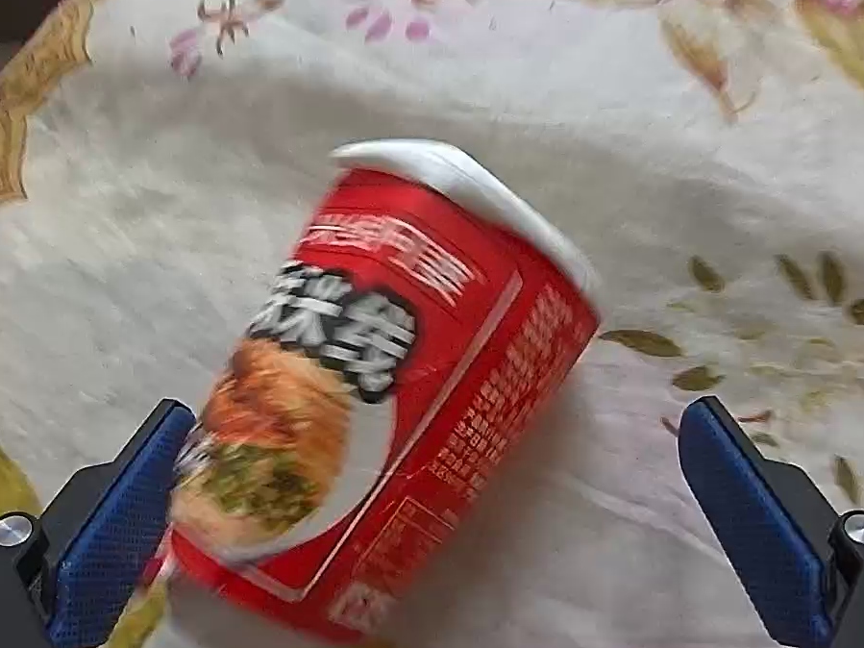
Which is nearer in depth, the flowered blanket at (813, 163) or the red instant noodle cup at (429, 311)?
red instant noodle cup

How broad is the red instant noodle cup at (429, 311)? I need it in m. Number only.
0.051

